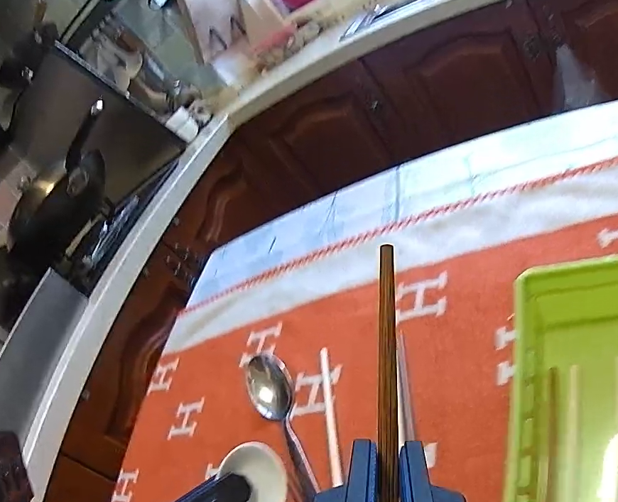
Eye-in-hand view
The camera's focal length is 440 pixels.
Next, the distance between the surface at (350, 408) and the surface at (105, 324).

45.5cm

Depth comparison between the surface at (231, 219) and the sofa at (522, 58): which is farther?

Not in frame

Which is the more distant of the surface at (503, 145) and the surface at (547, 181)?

The surface at (503, 145)

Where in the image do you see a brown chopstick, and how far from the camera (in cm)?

(385, 400), 12.5cm

